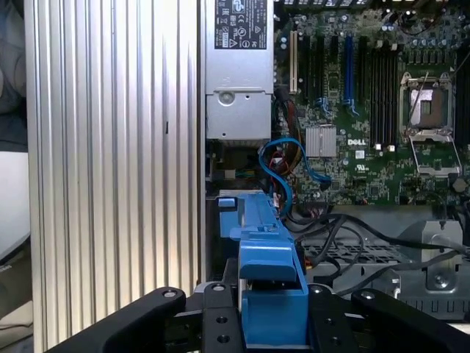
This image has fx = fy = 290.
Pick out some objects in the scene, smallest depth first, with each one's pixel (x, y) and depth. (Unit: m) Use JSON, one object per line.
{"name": "black cable", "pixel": [413, 266], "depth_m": 0.317}
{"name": "black cable", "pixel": [331, 260], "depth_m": 0.361}
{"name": "black cable", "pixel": [438, 17], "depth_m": 0.415}
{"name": "blue cable", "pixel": [316, 176], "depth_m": 0.416}
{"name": "green motherboard", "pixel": [389, 94], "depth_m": 0.421}
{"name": "black cable", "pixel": [302, 220], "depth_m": 0.426}
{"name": "black cable", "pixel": [454, 212], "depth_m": 0.427}
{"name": "black cable", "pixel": [327, 228], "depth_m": 0.434}
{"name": "black cable", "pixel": [310, 223], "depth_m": 0.436}

